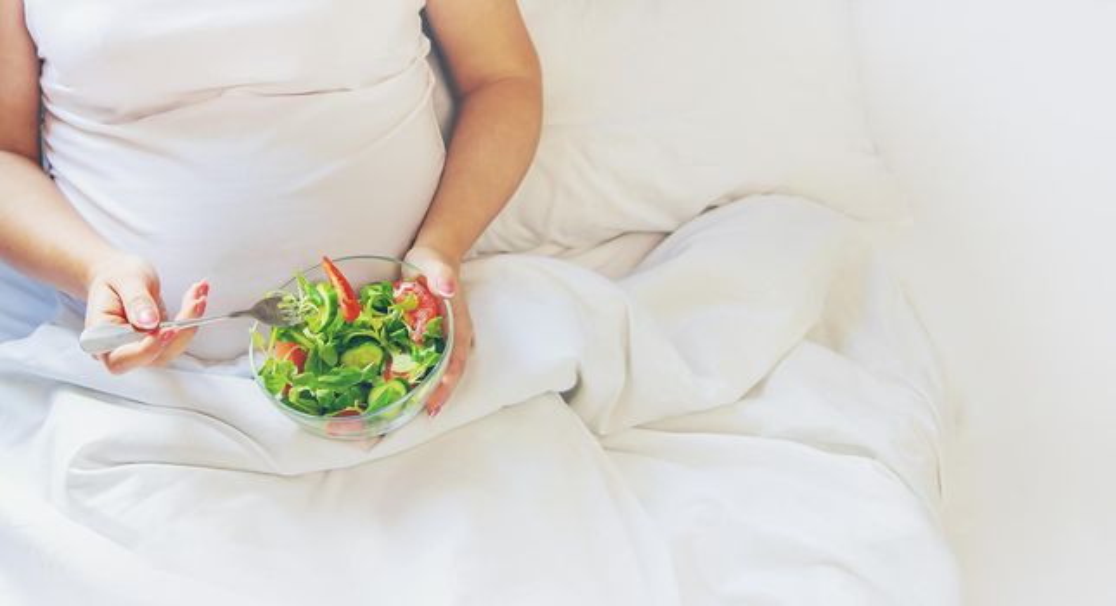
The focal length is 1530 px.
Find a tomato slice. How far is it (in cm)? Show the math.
Pixel: (421, 307)
Opposite edges: (410, 281), (421, 343)
Size in the image = √((421 - 410)² + (343 - 281)²) = 63 px
Physical size ≈ 5.3 cm
Distance = focal length × physical size / size in the image = 1530 × 5.3 / 63 = 128.7 cm
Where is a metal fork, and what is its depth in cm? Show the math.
Pixel: (130, 335)
Opposite edges: (78, 341), (296, 310)
Size in the image = √((296 - 78)² + (341 - 310)²) = 220 px
Physical size ≈ 17.0 cm
Distance = focal length × physical size / size in the image = 1530 × 17.0 / 220 = 118.2 cm
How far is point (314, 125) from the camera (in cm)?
136.9
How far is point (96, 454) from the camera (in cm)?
126.5
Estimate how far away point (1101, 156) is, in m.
1.622
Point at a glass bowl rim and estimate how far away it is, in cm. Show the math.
Pixel: (367, 412)
Opposite edges: (255, 381), (452, 321)
Size in the image = √((452 - 255)² + (381 - 321)²) = 206 px
Physical size ≈ 16.8 cm
Distance = focal length × physical size / size in the image = 1530 × 16.8 / 206 = 124.8 cm
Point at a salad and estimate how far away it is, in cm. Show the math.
Pixel: (353, 345)
Opposite edges: (260, 378), (440, 314)
Size in the image = √((440 - 260)² + (378 - 314)²) = 191 px
Physical size ≈ 15.3 cm
Distance = focal length × physical size / size in the image = 1530 × 15.3 / 191 = 122.6 cm
